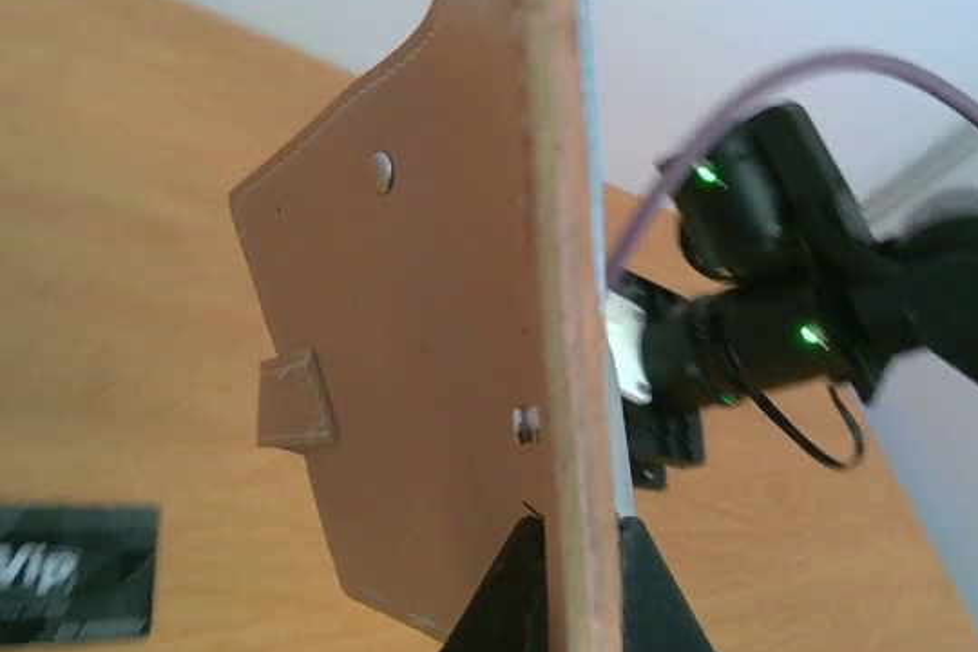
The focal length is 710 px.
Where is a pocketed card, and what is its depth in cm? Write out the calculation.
Pixel: (78, 564)
Endpoints: (79, 506), (79, 640)
Size in the image = 640 - 506 = 134 px
Physical size ≈ 5.0 cm
Distance from the camera = focal length * physical size / size in the image = 710 * 5.0 / 134 = 26.5 cm
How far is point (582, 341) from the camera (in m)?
0.073
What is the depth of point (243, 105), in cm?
47.6
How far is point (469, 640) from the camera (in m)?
0.062
